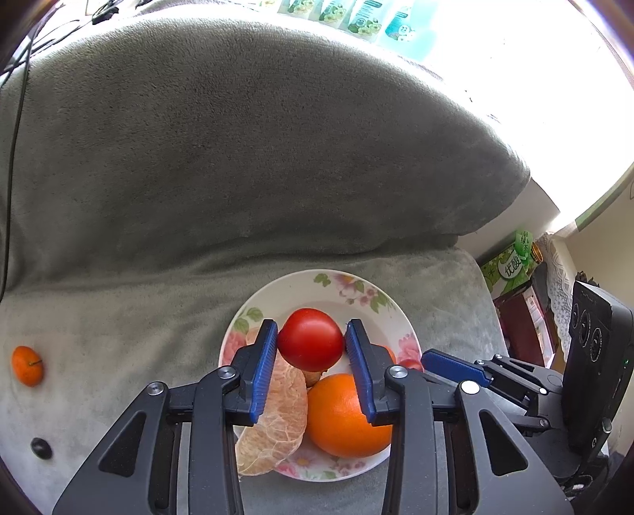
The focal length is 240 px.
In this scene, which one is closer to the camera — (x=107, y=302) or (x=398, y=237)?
(x=107, y=302)

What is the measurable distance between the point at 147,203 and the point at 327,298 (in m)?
0.165

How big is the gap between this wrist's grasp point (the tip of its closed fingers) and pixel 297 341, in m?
0.032

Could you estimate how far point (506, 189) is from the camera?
24.5 cm

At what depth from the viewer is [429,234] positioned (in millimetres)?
302

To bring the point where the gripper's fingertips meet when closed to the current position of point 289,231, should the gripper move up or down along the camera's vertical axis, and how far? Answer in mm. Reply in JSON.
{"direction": "up", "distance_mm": 63}

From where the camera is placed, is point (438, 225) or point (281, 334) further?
point (438, 225)

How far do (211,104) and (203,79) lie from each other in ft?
0.054

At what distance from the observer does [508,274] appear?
0.540 meters

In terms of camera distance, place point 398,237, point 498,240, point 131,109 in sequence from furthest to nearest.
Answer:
point 498,240 → point 398,237 → point 131,109

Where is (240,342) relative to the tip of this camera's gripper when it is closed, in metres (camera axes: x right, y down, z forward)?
(-0.052, 0.022, 0.033)

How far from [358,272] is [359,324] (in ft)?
0.501

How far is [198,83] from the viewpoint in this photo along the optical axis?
0.085 m

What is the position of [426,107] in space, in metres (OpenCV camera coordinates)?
(0.079, -0.109, 0.131)

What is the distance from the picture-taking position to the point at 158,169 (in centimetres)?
12.1

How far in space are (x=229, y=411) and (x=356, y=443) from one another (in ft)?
0.369

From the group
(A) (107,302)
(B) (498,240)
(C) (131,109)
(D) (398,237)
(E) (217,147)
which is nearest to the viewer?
(C) (131,109)

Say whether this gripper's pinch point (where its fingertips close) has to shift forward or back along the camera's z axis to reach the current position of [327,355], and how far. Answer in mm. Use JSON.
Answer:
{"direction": "back", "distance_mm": 31}

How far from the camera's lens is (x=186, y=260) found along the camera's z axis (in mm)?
208

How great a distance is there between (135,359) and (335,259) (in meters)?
0.220

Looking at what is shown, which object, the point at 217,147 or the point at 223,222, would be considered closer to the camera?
the point at 217,147

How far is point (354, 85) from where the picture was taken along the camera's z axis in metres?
0.110

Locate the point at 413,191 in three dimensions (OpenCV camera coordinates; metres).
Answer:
(0.098, -0.069, 0.215)

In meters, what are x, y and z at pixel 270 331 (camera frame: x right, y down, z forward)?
(-0.018, 0.030, 0.101)

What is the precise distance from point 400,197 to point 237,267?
0.562 feet

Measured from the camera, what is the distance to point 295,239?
0.232 m

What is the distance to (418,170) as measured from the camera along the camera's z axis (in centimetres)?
18.9
